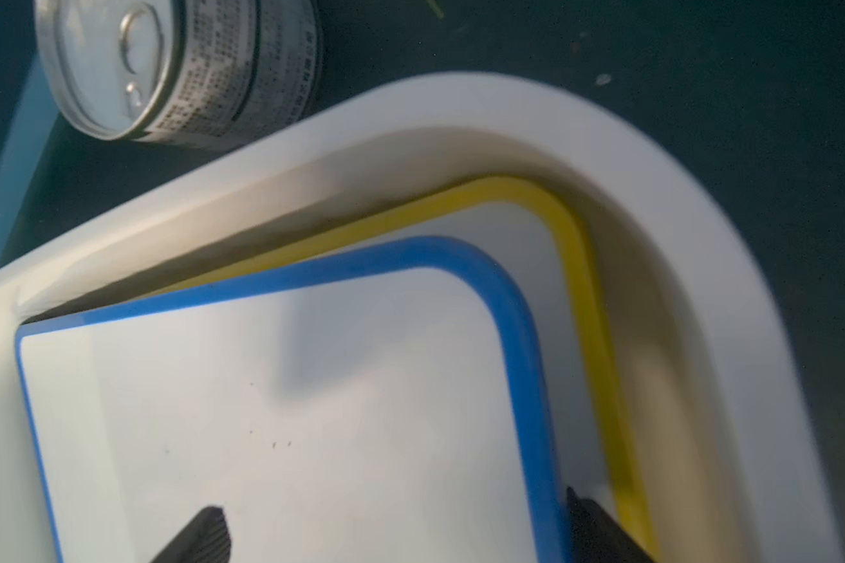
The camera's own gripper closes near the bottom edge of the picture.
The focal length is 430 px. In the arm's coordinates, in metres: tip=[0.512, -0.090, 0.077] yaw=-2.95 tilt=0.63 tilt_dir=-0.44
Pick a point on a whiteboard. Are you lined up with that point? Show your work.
Whiteboard: pixel (301, 425)
Where the gripper would land if it went straight down: (414, 506)
Gap right in the image ≈ -0.035 m
Gap up in the image ≈ 0.013 m
Image right, in the arm's axes = (cos(yaw), sin(yaw)) = (cos(-2.95), sin(-2.95)) = (-0.982, -0.190)
Image up, in the arm's axes = (-sin(yaw), cos(yaw)) = (0.190, -0.982)
Move = gap right × image right + gap up × image up = -0.035 × (-0.982, -0.190) + 0.013 × (0.190, -0.982) = (0.037, -0.006) m
New position = tip + move = (0.512, -0.090) + (0.037, -0.006) = (0.549, -0.096) m
Distance to move = √(0.037² + (-0.006)²) = 0.037 m
Lined up (within 0.02 m)? 0.037 ≥ 0.02, so no
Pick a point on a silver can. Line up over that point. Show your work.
Silver can: pixel (176, 38)
Where the gripper would land if it went straight down: (414, 506)
Gap right in the image ≈ -0.065 m
Gap up in the image ≈ 0.110 m
Image right, in the arm's axes = (cos(yaw), sin(yaw)) = (cos(-2.95), sin(-2.95)) = (-0.982, -0.190)
Image up, in the arm's axes = (-sin(yaw), cos(yaw)) = (0.190, -0.982)
Move = gap right × image right + gap up × image up = -0.065 × (-0.982, -0.190) + 0.110 × (0.190, -0.982) = (0.085, -0.096) m
New position = tip + move = (0.512, -0.090) + (0.085, -0.096) = (0.597, -0.186) m
Distance to move = √(0.085² + (-0.096)²) = 0.128 m
Already lined up (within 0.02 m)? 0.128 ≥ 0.02, so no
